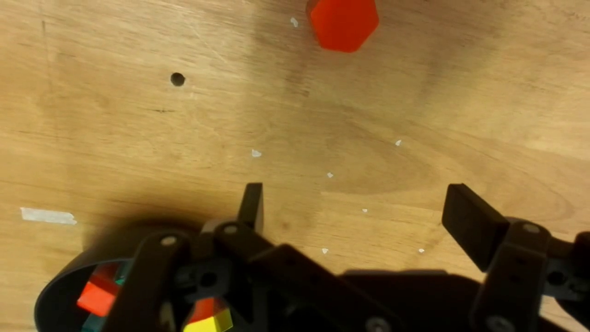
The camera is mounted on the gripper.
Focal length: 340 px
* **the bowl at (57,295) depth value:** 25.6 cm.
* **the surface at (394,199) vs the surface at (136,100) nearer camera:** The surface at (136,100).
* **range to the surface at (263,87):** 23.5 cm.
